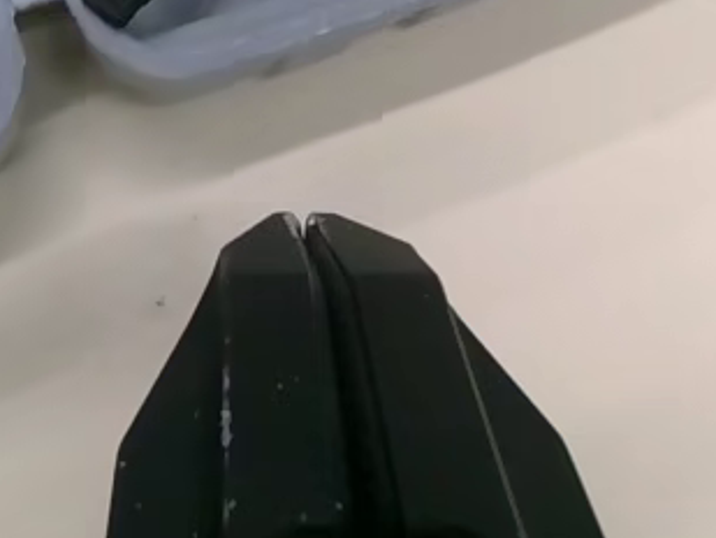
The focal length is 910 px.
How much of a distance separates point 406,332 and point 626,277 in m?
0.089

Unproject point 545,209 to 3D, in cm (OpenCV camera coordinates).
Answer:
(3.0, -1.0, 15.1)

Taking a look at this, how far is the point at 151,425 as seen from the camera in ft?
0.221

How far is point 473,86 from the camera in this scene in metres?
0.152

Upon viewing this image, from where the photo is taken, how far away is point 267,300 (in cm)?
7.4

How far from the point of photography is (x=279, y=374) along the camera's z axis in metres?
0.067

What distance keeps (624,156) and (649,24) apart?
0.082 feet

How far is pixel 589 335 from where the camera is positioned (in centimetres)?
15.0

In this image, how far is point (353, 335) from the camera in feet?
0.238

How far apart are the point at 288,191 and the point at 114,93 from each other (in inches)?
1.22

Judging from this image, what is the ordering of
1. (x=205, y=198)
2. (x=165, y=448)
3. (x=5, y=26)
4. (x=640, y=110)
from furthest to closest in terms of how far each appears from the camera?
(x=640, y=110), (x=205, y=198), (x=5, y=26), (x=165, y=448)

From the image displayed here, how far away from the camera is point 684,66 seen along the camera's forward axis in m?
0.162

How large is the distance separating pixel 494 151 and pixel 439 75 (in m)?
0.015

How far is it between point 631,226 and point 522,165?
0.066 feet

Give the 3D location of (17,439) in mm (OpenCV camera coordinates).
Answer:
(-48, 24, 127)

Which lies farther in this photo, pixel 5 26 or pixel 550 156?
pixel 550 156

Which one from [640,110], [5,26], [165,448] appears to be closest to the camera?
[165,448]

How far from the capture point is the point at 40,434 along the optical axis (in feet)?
0.419

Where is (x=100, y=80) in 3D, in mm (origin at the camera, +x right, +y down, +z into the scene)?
(-40, -29, 136)

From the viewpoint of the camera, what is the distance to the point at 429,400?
68 millimetres

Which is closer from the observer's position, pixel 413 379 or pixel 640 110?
pixel 413 379

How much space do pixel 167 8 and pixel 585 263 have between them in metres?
0.077
